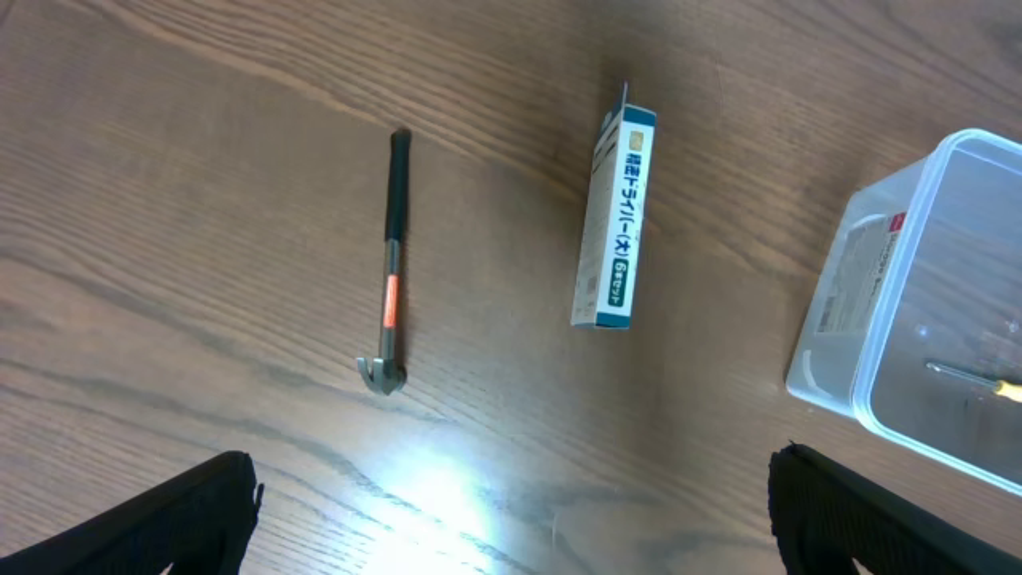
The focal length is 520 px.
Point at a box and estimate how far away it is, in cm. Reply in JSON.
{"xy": [612, 232], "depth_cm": 30.4}
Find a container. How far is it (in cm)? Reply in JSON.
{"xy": [917, 301], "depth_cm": 38.5}
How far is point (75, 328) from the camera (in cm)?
36.4
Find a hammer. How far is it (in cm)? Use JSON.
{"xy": [385, 376], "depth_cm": 31.9}
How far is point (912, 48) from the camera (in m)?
0.405
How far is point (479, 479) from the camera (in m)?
0.364
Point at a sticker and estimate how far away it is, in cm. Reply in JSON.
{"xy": [864, 264], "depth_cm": 33.1}
